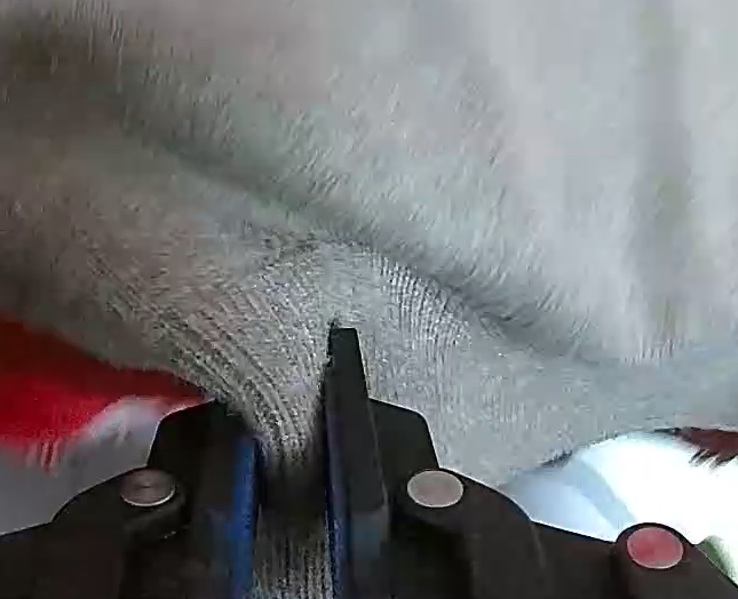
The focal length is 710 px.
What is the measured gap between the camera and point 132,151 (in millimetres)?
109

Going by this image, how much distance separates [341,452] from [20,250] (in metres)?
0.059

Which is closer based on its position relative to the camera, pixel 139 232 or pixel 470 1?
pixel 139 232

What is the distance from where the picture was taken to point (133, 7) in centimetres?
10.9

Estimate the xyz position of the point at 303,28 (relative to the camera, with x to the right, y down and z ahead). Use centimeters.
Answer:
(-1.1, -4.9, 12.0)

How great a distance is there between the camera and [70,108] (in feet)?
0.344

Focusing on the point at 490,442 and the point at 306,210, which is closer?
the point at 306,210

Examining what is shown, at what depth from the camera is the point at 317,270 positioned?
0.118m

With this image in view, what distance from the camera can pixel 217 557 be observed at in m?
0.073

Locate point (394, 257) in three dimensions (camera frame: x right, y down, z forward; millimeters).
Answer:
(5, -7, 128)

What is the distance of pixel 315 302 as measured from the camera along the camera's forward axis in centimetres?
11.4

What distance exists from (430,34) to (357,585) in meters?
0.102

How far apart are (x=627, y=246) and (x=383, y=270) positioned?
64 mm

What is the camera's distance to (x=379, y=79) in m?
0.125

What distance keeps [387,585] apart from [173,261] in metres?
0.059

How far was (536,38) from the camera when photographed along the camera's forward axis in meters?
0.142

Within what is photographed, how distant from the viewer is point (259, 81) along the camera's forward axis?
116mm

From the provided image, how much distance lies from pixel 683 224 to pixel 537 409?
5.8 cm

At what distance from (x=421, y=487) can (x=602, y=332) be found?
0.087 meters

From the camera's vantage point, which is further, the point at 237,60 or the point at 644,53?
the point at 644,53

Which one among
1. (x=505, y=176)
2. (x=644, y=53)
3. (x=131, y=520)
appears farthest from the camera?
(x=644, y=53)

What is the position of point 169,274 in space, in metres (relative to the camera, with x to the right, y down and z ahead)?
(-0.030, -0.003, 0.104)

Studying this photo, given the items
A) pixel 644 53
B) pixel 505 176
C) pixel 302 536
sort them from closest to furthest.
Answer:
pixel 302 536 → pixel 505 176 → pixel 644 53
